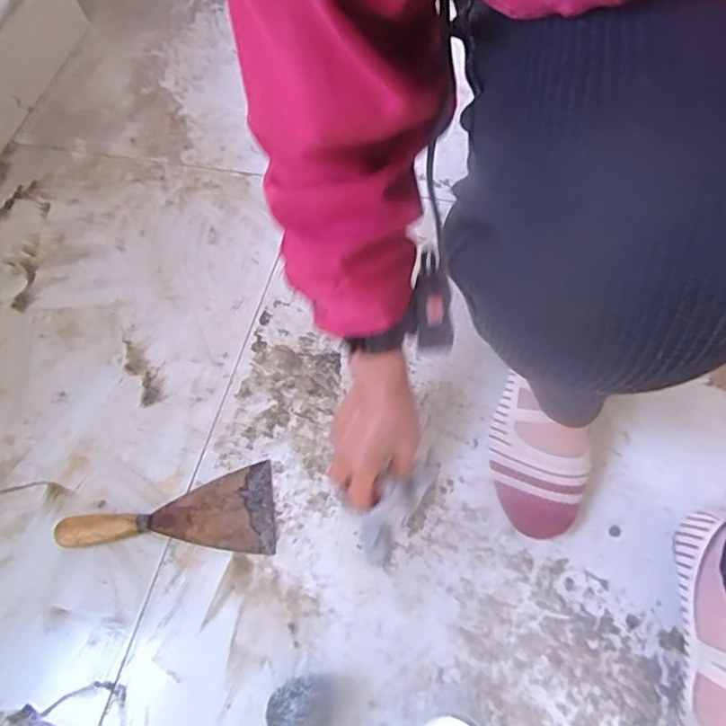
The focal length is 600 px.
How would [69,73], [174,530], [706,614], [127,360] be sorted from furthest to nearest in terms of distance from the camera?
[69,73]
[127,360]
[174,530]
[706,614]

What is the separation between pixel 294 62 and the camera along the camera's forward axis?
0.284 meters

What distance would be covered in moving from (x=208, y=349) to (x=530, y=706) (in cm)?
46.1

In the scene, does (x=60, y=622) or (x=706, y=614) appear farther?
(x=60, y=622)

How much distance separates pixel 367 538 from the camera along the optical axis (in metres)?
0.559

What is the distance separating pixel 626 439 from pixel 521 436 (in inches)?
4.37

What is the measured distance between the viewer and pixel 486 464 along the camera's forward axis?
0.579m

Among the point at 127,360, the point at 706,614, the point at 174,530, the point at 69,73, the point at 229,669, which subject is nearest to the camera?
the point at 706,614

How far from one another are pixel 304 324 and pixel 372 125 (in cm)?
37.9

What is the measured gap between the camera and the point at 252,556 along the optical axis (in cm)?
55.7

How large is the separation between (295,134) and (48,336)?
48.0cm

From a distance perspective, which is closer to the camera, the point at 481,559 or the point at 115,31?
the point at 481,559

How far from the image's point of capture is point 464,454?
58.7cm

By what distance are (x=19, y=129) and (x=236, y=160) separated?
30.2 centimetres

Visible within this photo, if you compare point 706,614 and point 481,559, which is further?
point 481,559

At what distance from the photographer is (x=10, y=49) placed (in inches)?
30.47

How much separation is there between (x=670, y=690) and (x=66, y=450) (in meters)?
0.599

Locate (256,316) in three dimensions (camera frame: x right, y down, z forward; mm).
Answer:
(-120, -52, 677)

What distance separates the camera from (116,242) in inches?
29.17

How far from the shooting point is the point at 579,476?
541 mm

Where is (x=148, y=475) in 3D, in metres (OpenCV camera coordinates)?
(-0.215, 0.113, 0.602)

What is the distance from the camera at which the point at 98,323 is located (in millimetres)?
694

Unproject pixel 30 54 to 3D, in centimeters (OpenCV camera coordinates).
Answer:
(-44.7, -41.4, 80.6)
